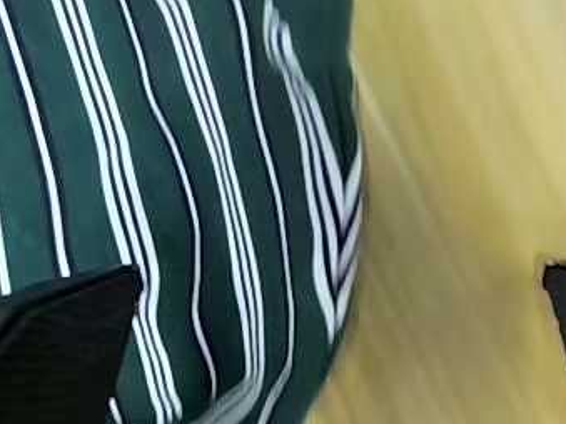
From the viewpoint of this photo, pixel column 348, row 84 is 11.8cm away.
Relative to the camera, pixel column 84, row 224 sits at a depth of 13.7cm.
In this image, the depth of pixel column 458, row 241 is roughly 11.0cm.
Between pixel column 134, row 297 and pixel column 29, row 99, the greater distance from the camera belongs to pixel column 29, row 99.
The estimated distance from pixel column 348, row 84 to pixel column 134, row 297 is 6.7cm.
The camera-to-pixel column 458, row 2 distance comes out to 10.7cm.
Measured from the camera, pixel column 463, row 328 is 11.1cm away.
